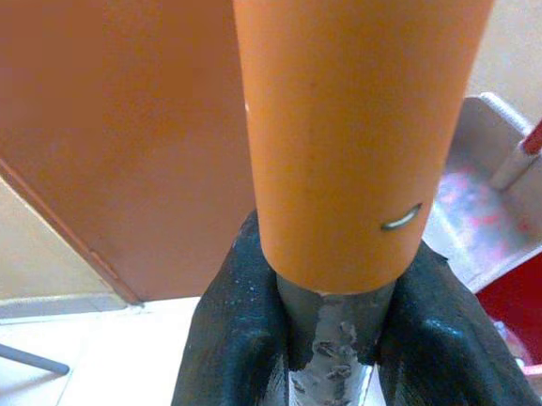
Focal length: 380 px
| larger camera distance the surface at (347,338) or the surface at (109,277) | The surface at (109,277) |
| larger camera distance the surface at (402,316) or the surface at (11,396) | The surface at (11,396) |
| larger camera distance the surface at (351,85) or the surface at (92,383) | The surface at (92,383) |
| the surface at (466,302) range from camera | 0.06 m |
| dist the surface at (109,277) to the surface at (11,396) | 0.36 m |
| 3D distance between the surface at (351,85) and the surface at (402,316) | 0.04 m |
